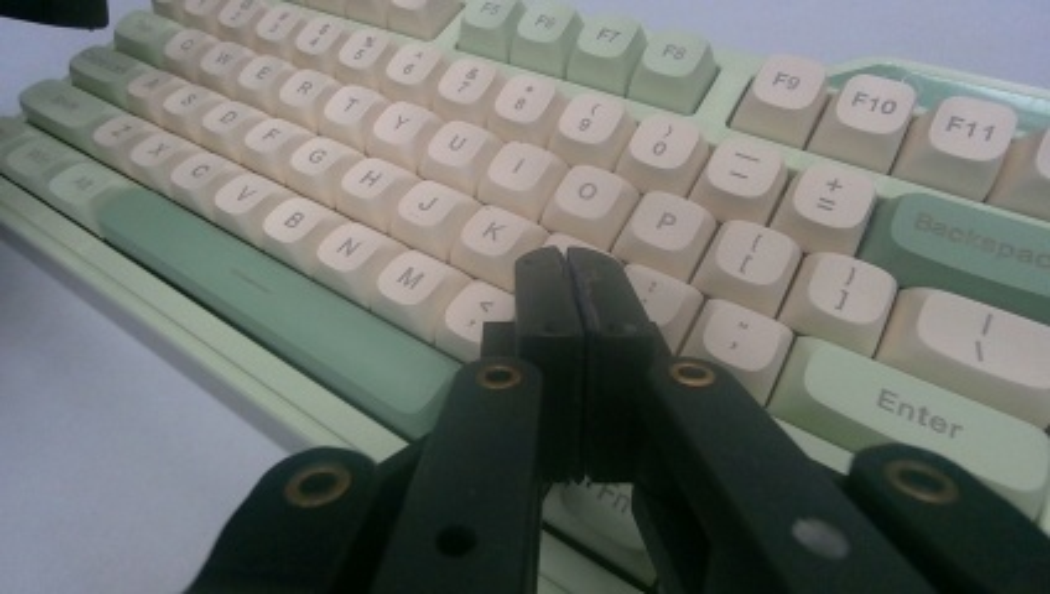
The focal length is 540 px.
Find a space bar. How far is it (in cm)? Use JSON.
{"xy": [387, 374], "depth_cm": 10.8}
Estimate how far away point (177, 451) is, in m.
0.133
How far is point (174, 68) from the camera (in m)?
0.176
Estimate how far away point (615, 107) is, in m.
0.131
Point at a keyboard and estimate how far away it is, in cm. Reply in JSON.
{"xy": [295, 167], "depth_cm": 14.1}
